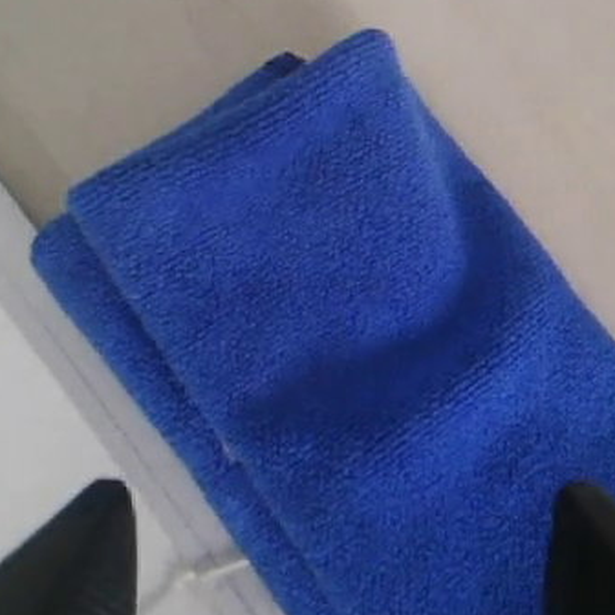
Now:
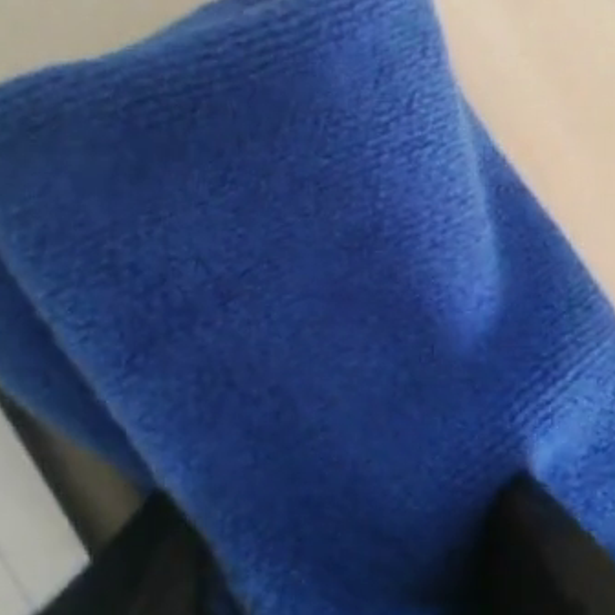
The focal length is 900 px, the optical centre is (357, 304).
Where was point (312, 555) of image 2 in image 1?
moved
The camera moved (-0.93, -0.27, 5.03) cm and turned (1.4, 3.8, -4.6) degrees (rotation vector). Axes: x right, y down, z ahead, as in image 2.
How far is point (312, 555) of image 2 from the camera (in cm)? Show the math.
Match in image 1: it moved, so can't triangulate
Depth ≈ 9.5 cm
